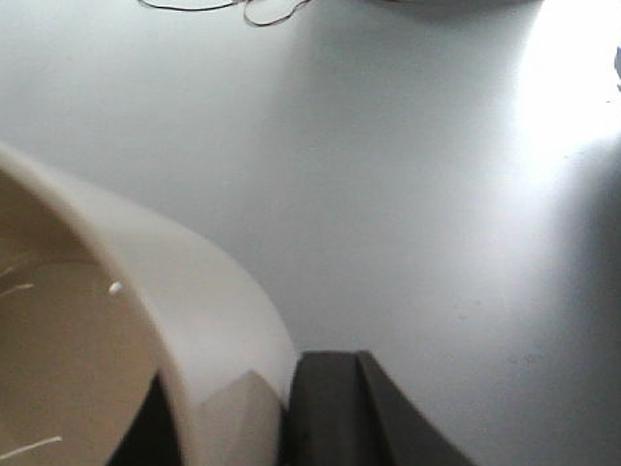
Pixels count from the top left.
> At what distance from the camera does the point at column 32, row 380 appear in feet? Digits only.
0.5
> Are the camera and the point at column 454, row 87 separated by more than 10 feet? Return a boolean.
false
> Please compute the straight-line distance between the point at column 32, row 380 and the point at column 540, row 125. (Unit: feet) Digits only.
6.5
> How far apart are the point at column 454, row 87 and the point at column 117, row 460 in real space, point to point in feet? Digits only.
7.1
